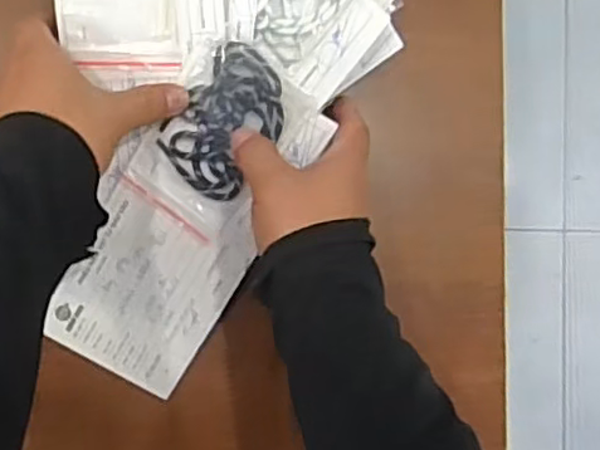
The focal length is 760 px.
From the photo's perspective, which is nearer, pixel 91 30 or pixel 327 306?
pixel 327 306

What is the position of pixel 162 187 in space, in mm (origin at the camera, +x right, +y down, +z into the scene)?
(-85, -23, 470)

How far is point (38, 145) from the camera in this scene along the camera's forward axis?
0.373 meters

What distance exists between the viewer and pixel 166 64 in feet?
1.499

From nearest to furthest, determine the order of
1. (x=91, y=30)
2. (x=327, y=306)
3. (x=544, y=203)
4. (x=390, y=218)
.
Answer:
1. (x=327, y=306)
2. (x=91, y=30)
3. (x=390, y=218)
4. (x=544, y=203)

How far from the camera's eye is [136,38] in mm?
451

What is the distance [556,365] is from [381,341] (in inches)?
42.08

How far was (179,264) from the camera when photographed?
48.1 cm

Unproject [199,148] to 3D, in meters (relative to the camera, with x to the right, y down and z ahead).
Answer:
(-0.062, -0.047, 0.466)

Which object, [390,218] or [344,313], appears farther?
[390,218]

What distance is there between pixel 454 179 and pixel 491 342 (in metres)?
0.117

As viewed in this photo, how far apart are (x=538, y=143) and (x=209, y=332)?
38.75 inches

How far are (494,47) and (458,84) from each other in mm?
40

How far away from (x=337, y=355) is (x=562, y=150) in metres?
1.059

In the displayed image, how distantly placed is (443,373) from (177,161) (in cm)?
23.1

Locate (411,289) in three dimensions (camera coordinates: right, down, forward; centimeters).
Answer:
(7.6, 4.4, 52.0)

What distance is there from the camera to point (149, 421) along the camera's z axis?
49.4 cm

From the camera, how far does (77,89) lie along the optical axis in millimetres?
406

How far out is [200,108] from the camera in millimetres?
459

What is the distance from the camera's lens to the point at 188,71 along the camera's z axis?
457mm

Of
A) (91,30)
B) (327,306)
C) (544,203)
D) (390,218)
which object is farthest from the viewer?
(544,203)

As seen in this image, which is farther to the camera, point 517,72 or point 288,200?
point 517,72

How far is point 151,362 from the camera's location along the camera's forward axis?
49.1 centimetres
